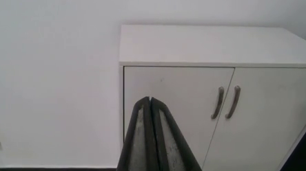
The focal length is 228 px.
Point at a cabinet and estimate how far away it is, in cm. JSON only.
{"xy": [223, 47], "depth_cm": 50.1}
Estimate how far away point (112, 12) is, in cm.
61.7
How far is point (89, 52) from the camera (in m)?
0.69
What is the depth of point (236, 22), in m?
0.65
